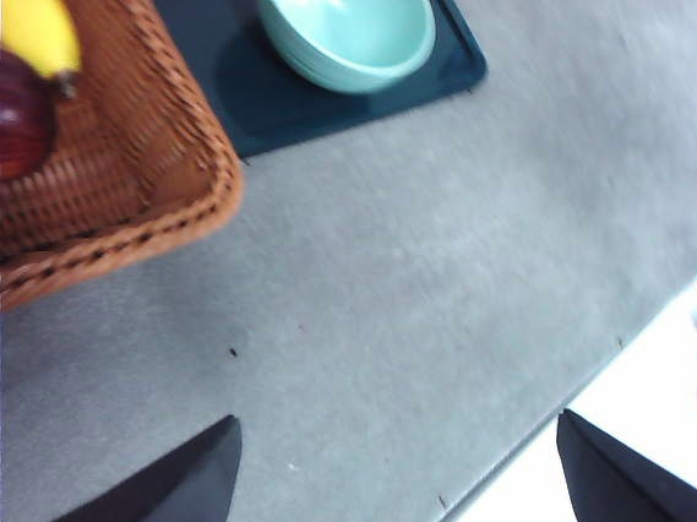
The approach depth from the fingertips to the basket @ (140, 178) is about 20.1 centimetres.
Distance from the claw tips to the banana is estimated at 27.2 centimetres.
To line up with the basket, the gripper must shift left.
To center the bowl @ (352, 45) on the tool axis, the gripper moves 3.7 centimetres left and 9.9 centimetres up.
